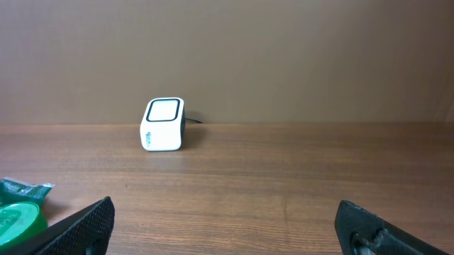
how far away is the white barcode scanner from the camera in this shot
Tell me briefly.
=> The camera is 0.514 metres from the white barcode scanner.
Forward gap along the approach axis between gripper tips and the green-capped container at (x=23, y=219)? Tell me briefly.
=> 0.102 metres forward.
How far left or right should I steer the arm to line up with the white barcode scanner? Tell me briefly.
=> Approximately 0.140 metres to the left.
am i left of the green-capped container
(Y/N)
=> N
To aim straight at the green-capped container, how far up or down in the gripper's own frame should the gripper travel? Tell me briefly.
=> That's 0.116 metres down, gripper frame.
